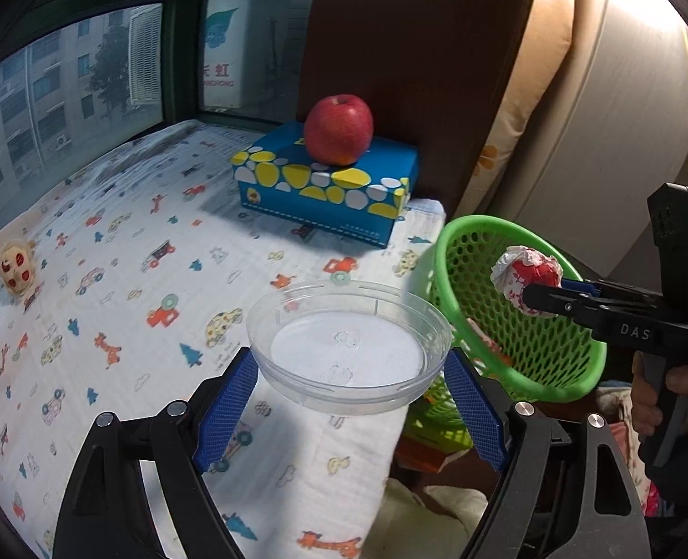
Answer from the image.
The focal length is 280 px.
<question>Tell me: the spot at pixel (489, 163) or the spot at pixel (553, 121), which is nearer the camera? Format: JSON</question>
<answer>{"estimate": "spot at pixel (553, 121)"}</answer>
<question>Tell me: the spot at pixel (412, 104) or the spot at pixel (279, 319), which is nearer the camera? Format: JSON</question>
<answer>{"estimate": "spot at pixel (279, 319)"}</answer>
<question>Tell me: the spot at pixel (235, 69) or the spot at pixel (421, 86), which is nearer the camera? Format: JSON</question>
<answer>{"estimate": "spot at pixel (421, 86)"}</answer>
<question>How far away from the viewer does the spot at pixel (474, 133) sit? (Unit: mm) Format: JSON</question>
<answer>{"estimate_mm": 335}</answer>
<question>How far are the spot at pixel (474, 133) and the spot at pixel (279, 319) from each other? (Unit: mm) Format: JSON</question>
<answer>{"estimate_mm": 376}</answer>
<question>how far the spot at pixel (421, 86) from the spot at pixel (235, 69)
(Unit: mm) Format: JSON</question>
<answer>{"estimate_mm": 758}</answer>
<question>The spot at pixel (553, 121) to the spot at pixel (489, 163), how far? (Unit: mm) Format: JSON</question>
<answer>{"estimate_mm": 216}</answer>
